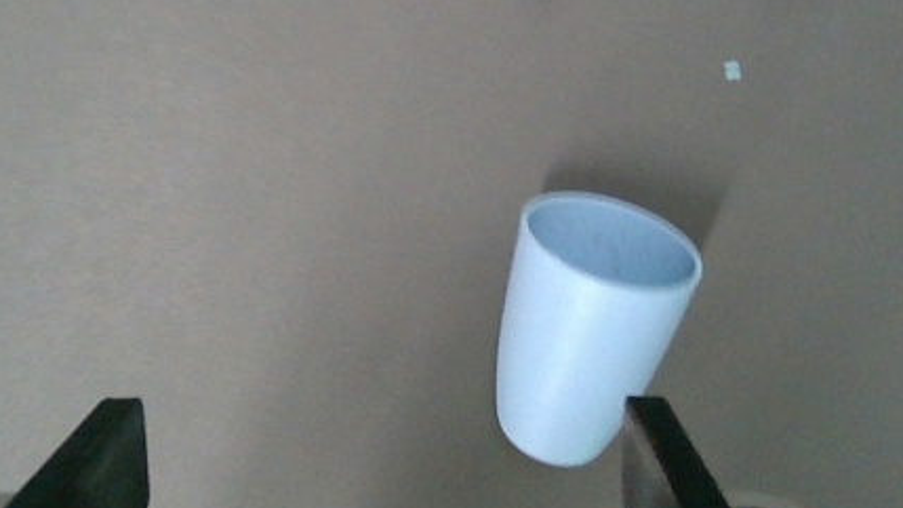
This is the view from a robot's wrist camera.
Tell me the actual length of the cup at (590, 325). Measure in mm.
120 millimeters.
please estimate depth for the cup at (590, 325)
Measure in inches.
12.3 inches.
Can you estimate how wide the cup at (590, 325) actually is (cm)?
6.7 centimeters.
